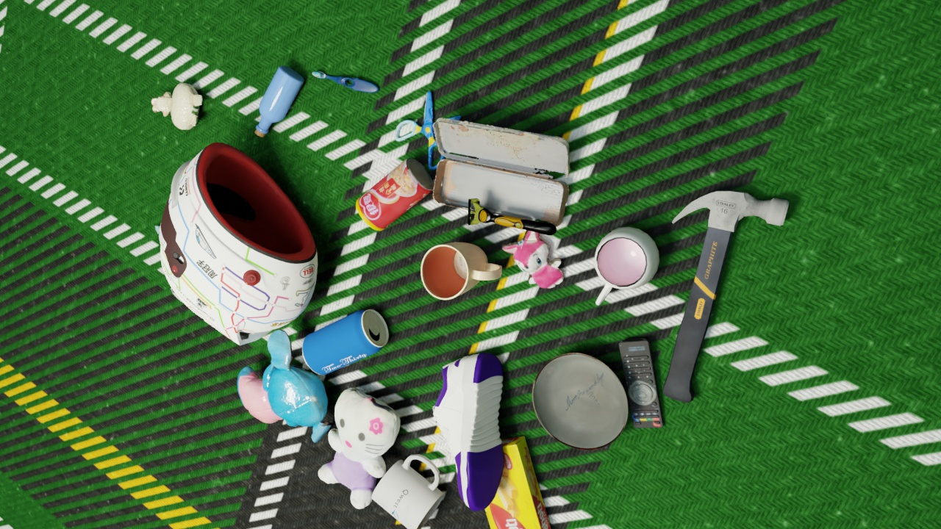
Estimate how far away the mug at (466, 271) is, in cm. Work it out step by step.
Edges: (419, 271), (502, 271)
True size parallel to the image plane ≈ 12.9 cm
Size in pixels = 502 − 419 = 83 px
Focal length ≈ 670 px
Depth = focal length × true size / size in pixels = 670 × 12.9 / 83 = 104.1 cm
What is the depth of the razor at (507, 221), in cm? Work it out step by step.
Edges: (467, 214), (556, 226)
True size parallel to the image plane ≈ 13.6 cm
Size in pixels = √((556 − 467)² + (226 − 214)²) = 90 px
Depth = focal length × true size / size in pixels = 670 × 13.6 / 90 = 101.2 cm
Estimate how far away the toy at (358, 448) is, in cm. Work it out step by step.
Edges: (384, 402), (351, 503)
True size parallel to the image plane ≈ 18.9 cm
Size in pixels = √((384 − 351)² + (503 − 402)²) = 106 px
Depth = focal length × true size / size in pixels = 670 × 18.9 / 106 = 119.5 cm
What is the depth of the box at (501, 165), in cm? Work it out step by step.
Edges: (437, 165), (568, 188)
True size parallel to the image plane ≈ 20.4 cm
Size in pixels = √((568 − 437)² + (188 − 165)²) = 133 px
Depth = focal length × true size / size in pixels = 670 × 20.4 / 133 = 102.8 cm
